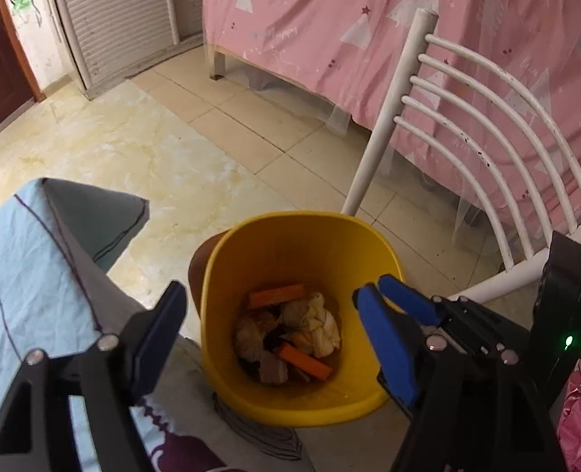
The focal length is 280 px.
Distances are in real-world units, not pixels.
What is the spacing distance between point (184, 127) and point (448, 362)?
1451 millimetres

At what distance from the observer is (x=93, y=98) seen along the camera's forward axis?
1356mm

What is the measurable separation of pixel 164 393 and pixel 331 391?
262 mm

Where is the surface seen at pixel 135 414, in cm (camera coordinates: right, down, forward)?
(-8.4, 10.2, 11.4)

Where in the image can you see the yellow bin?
(295, 400)

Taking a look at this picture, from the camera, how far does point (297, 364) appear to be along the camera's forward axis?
405 millimetres

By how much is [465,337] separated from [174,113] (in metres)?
1.55

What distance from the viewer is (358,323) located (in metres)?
0.39

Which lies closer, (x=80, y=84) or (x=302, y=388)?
(x=302, y=388)

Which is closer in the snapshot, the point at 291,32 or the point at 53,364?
the point at 53,364

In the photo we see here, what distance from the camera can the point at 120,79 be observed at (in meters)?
1.42

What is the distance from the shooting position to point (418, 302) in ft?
0.60

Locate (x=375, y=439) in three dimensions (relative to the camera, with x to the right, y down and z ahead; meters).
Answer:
(0.284, 0.657, 0.692)

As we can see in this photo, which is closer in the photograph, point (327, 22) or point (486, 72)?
point (486, 72)

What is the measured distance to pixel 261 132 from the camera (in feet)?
4.22

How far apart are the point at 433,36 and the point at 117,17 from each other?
6.022ft

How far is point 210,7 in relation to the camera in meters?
1.04

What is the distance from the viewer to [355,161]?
1.25 meters
